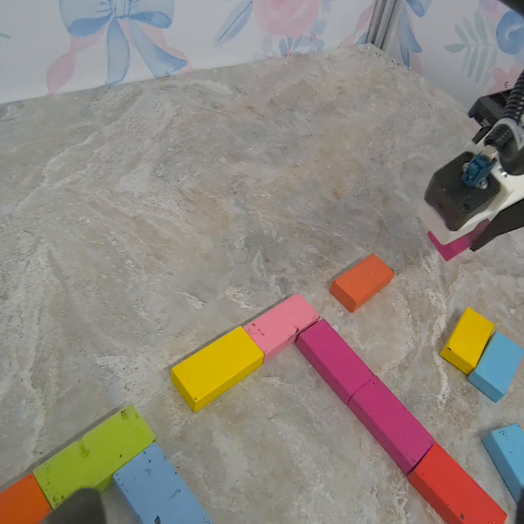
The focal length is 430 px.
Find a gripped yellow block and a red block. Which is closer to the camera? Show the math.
Gripped yellow block: pixel (219, 366), depth ≈ 30.9 cm
Red block: pixel (472, 514), depth ≈ 28.0 cm
Depths: 28.0 < 30.9
Closer to the camera: red block
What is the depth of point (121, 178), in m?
0.432
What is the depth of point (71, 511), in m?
0.084
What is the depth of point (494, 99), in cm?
31.6
